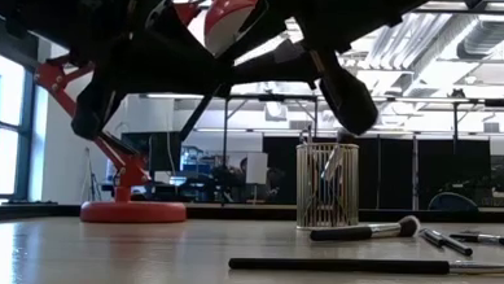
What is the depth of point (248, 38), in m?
0.300
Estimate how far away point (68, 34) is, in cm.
27.2
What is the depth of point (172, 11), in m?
0.302
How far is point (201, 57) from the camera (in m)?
0.302
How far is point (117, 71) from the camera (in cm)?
29.6
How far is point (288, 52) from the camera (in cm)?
31.9
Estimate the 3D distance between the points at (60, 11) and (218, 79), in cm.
10.6
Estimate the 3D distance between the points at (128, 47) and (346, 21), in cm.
15.8
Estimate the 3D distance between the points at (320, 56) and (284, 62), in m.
0.039
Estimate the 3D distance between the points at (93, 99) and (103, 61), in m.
0.054
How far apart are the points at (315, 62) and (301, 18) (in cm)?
3.4
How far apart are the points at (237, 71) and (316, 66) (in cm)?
6.0
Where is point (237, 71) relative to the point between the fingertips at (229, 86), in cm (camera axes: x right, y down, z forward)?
0.6, -1.1, -0.1
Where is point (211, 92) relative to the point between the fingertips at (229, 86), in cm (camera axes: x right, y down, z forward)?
-1.2, 0.6, -0.6
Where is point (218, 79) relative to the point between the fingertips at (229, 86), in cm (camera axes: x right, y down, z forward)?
-0.6, -0.2, -1.4
